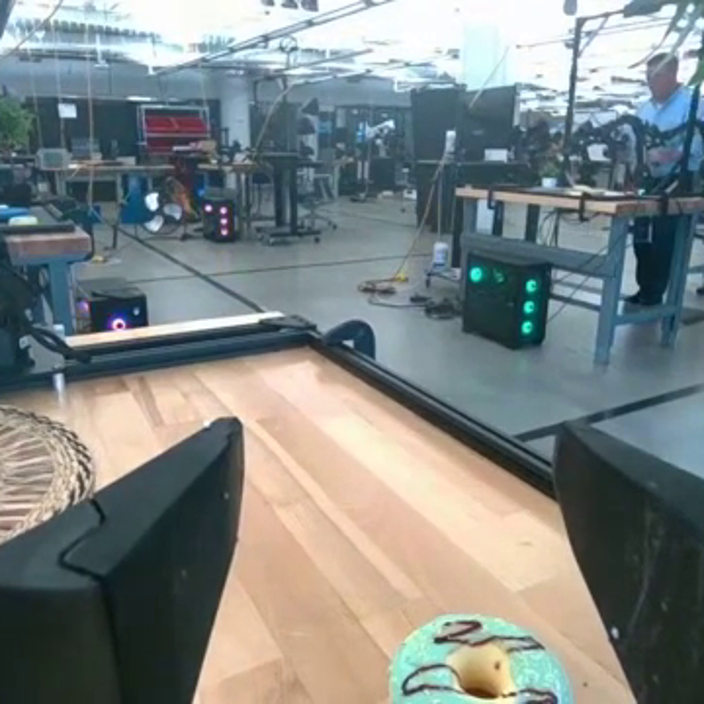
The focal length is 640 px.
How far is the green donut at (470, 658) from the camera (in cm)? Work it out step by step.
Real size ≈ 7.5 cm
Edge pixels: (396, 659), (556, 659)
Size in the image = 556 − 396 = 160 px
Distance from the camera = focal length × real size / size in the image = 640 × 7.5 / 160 = 30.0 cm
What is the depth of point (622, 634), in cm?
8.6
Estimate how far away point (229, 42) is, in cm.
513.9
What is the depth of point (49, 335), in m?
0.76
